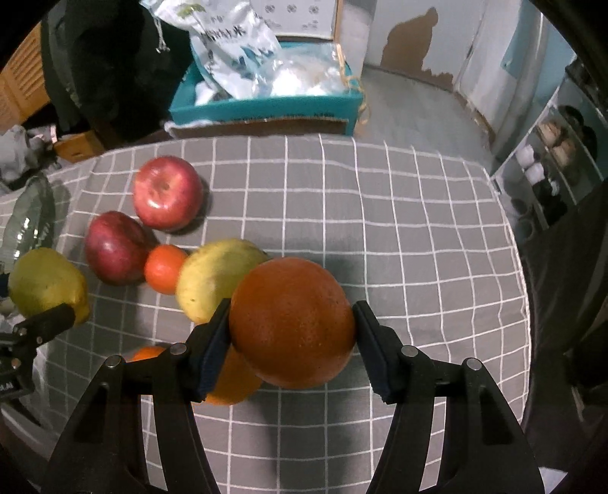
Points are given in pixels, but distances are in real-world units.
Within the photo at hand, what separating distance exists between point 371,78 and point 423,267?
1.34 metres

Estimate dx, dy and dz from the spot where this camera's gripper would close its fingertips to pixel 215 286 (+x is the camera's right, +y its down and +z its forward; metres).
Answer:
(-0.054, -0.009, 0.022)

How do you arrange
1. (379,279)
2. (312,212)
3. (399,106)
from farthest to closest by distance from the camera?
1. (399,106)
2. (312,212)
3. (379,279)

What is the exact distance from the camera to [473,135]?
0.92 metres

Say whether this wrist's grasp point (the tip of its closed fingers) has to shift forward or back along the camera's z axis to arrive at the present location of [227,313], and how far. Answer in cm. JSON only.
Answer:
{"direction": "back", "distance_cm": 3.0}

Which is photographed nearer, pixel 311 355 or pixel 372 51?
pixel 311 355

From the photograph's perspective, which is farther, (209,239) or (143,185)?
(209,239)

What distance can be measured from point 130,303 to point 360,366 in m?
0.23

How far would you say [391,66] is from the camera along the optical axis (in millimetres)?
1076

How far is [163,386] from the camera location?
0.169ft

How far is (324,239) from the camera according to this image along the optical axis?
228 mm

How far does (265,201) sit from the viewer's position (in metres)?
0.24

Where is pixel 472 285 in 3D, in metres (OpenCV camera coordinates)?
(0.189, 0.042, 0.193)

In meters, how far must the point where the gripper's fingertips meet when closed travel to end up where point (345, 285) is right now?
0.10

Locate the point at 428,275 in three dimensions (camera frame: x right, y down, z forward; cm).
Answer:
(13.8, 3.0, 21.1)

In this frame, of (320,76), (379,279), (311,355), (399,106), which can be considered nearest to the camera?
(311,355)

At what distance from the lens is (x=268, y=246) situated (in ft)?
0.74

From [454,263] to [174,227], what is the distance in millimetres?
284

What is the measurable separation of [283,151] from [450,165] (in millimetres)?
217

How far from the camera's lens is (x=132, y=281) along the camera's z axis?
174mm

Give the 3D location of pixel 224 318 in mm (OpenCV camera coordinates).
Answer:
(-30, 31, 95)

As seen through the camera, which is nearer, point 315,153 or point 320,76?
point 315,153

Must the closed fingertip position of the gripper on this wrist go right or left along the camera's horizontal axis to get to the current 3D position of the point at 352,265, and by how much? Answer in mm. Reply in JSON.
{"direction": "right", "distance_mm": 55}

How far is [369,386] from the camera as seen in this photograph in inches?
6.76

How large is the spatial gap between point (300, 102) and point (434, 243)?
302 millimetres

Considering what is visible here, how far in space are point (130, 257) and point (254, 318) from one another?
0.14 m

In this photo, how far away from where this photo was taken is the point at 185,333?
188 mm
